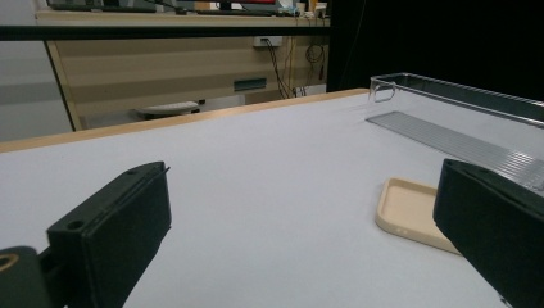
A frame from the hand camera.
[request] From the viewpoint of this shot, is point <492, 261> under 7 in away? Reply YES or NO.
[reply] YES
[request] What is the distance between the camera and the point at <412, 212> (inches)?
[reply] About 10.4 in
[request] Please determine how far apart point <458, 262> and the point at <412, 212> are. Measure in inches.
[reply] About 2.3 in
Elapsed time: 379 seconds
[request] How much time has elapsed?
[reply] The elapsed time is 379 seconds.
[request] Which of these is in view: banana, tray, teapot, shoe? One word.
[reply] Tray
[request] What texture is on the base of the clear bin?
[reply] Ridged parallel lines
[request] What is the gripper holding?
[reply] The gripper isn't holding anything.
